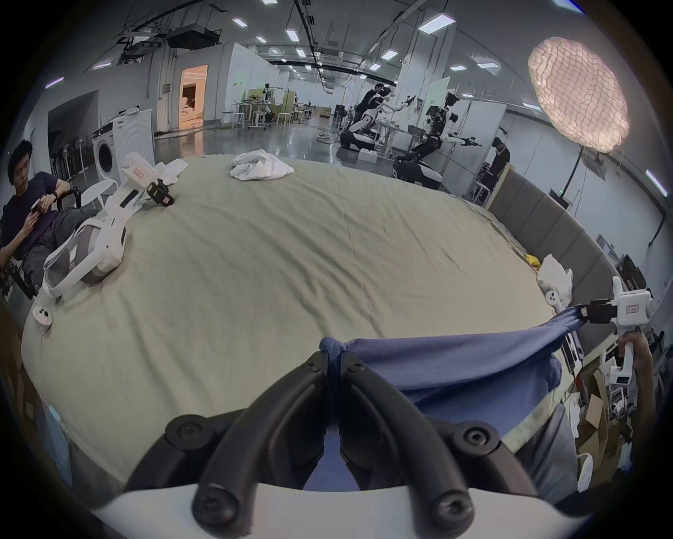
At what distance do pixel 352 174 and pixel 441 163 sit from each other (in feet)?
10.779

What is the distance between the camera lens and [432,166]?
10.871 ft

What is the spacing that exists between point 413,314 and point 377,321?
0.076 meters

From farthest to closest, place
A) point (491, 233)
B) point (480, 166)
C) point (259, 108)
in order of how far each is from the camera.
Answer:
point (259, 108) > point (480, 166) > point (491, 233)

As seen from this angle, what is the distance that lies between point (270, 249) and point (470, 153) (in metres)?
3.309

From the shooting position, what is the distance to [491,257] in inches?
22.99

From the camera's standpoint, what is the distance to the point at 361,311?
12.36 inches

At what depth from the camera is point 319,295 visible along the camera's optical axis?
0.318 m

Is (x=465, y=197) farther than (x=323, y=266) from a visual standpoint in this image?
Yes

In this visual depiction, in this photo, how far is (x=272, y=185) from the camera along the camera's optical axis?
58.4cm

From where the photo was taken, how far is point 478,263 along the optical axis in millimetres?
524

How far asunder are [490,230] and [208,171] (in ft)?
4.256

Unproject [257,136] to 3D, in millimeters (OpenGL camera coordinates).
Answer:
(-1729, 2908, -3458)

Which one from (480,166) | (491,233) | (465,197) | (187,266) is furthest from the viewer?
(465,197)

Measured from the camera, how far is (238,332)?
0.244 metres

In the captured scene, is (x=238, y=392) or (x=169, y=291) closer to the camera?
(x=238, y=392)

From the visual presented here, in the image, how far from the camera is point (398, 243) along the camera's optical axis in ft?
1.580

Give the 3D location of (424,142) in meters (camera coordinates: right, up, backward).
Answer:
(1.175, 1.720, -2.157)

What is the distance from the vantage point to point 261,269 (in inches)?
12.99

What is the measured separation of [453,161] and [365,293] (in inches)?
140.14

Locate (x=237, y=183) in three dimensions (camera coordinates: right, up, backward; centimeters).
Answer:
(-32.5, 28.5, -56.0)

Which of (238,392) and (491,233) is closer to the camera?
(238,392)

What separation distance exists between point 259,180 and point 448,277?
0.643 m
